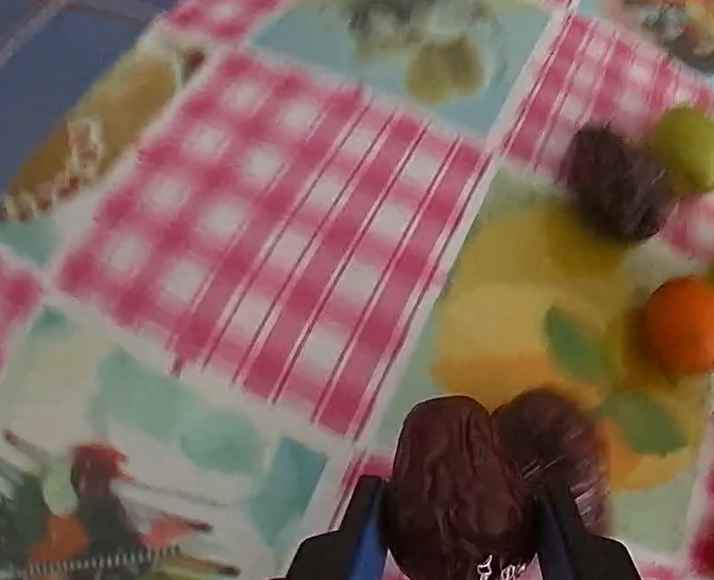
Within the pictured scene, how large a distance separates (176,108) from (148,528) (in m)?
0.156

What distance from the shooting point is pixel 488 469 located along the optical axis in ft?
0.339

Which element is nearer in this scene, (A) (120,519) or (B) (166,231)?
(A) (120,519)

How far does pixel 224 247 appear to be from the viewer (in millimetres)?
182

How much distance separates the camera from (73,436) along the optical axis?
0.153 m

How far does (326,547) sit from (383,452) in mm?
71

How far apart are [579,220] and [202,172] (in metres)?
0.145

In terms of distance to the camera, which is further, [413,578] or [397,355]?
[397,355]

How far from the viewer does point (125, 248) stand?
0.591ft

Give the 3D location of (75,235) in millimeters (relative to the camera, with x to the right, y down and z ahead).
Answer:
(-104, -22, 181)

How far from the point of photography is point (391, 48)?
0.749 feet

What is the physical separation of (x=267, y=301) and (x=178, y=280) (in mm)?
32

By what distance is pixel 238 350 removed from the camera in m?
0.168

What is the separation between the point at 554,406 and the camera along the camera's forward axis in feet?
0.459

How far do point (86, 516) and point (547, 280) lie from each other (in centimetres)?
17.5

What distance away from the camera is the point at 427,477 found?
0.104 meters

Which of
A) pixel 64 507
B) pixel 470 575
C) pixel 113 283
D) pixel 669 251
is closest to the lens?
pixel 470 575

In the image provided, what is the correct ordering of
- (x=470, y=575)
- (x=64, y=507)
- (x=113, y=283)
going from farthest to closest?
(x=113, y=283) → (x=64, y=507) → (x=470, y=575)

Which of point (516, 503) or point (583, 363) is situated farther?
point (583, 363)

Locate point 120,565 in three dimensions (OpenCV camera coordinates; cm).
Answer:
(-7.5, 7.9, 13.8)

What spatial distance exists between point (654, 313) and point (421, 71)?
0.140m

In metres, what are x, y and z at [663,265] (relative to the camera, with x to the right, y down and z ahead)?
(0.123, -0.012, 0.195)

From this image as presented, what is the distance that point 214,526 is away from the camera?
14.6 centimetres
